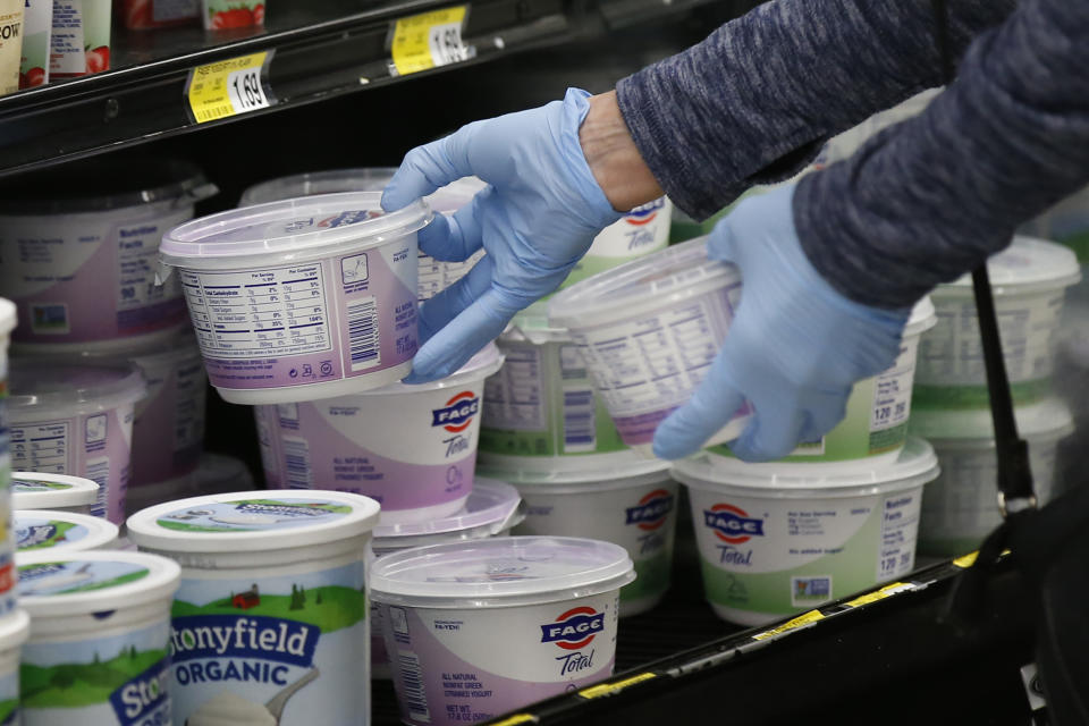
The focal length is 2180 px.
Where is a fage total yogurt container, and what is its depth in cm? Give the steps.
Position in the image: (301, 294)
Opposite edges: (187, 303), (414, 287)
Apparent size = √((414 - 187)² + (303 - 287)²) = 228 px
Real size ≈ 9.9 cm
Distance from the camera = focal length · real size / apparent size = 2180 · 9.9 / 228 = 94.7 cm
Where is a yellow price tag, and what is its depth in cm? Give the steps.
Position in the image: (229, 87)
Opposite edges: (190, 102), (271, 59)
Apparent size = √((271 - 190)² + (102 - 59)²) = 92 px
Real size ≈ 4.2 cm
Distance from the camera = focal length · real size / apparent size = 2180 · 4.2 / 92 = 99.5 cm
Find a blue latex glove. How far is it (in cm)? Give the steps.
Position in the image: (503, 222)
Opposite edges: (423, 381), (573, 89)
Apparent size = √((573 - 423)² + (381 - 89)²) = 328 px
Real size ≈ 14.7 cm
Distance from the camera = focal length · real size / apparent size = 2180 · 14.7 / 328 = 97.7 cm
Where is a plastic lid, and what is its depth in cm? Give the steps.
Position in the image: (811, 474)
Opposite edges: (677, 479), (938, 470)
Apparent size = √((938 - 677)² + (479 - 470)²) = 261 px
Real size ≈ 13.9 cm
Distance from the camera = focal length · real size / apparent size = 2180 · 13.9 / 261 = 116.1 cm
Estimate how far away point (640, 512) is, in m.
1.202
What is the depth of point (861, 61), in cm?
93.2
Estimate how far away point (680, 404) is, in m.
0.905
